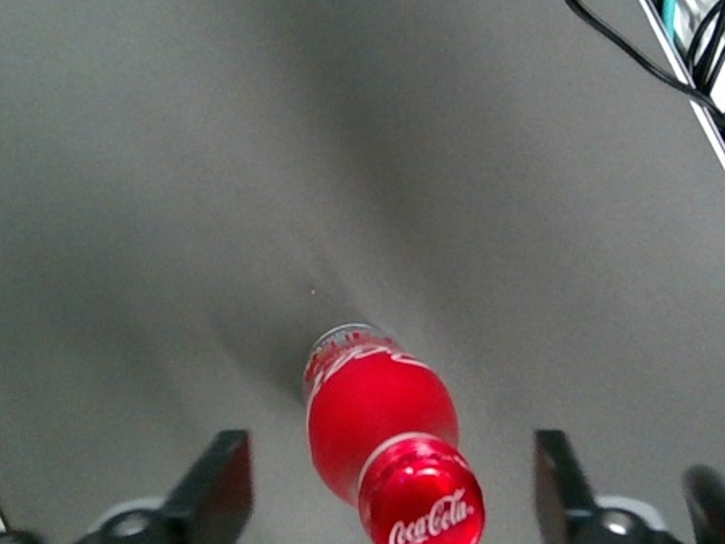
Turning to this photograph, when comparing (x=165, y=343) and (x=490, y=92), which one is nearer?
(x=165, y=343)

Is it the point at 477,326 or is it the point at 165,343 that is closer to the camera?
the point at 165,343

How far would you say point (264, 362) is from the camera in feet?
0.996

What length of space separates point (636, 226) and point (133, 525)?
29.8cm

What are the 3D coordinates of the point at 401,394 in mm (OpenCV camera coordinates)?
(12, 36, 188)

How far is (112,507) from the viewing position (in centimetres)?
29.5

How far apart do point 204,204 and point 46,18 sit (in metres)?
0.109

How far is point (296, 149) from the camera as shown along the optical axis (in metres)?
0.305

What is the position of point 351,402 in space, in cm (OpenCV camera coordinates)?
(-0.3, 3.9, 18.8)

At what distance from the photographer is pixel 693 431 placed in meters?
0.335

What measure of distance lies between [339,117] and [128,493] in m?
0.200

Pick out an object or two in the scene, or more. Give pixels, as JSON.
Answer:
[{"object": "bottle", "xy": [385, 431]}]

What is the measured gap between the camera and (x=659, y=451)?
13.10 inches

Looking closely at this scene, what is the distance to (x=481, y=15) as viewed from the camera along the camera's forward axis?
31.8 cm

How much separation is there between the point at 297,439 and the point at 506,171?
6.70 inches

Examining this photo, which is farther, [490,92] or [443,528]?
[490,92]

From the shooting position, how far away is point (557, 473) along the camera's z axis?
0.386 feet

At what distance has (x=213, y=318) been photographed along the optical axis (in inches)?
11.82
